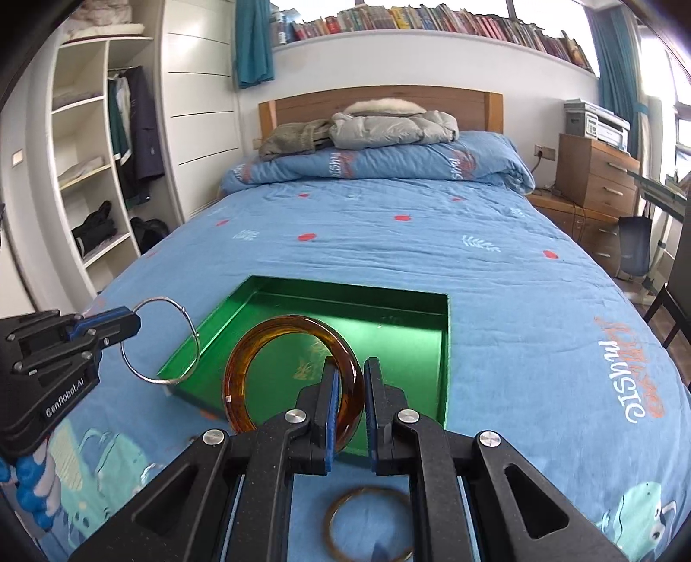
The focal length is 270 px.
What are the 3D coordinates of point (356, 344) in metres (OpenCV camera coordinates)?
(0.005, 0.058, 0.309)

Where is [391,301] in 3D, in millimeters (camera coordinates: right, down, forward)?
(52, 9, 349)

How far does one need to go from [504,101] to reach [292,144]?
1.316 m

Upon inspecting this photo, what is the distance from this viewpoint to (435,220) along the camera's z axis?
64.0 centimetres

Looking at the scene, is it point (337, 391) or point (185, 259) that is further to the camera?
point (185, 259)

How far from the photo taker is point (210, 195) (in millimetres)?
1421

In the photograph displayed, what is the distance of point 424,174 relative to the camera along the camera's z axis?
105.5 centimetres

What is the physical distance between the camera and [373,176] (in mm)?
1094

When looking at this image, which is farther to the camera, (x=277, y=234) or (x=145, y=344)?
(x=277, y=234)

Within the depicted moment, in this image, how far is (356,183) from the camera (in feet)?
3.449

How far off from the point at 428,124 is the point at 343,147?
0.413 meters

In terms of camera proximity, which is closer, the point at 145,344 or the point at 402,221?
the point at 145,344

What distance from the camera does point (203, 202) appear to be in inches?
53.98

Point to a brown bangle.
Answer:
(367,525)

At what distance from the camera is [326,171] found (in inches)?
44.16

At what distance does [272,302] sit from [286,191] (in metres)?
0.795

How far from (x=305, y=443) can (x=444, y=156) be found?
123.0 centimetres

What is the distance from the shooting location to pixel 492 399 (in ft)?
0.749

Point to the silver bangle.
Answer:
(190, 333)

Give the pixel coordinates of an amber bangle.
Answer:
(242, 363)
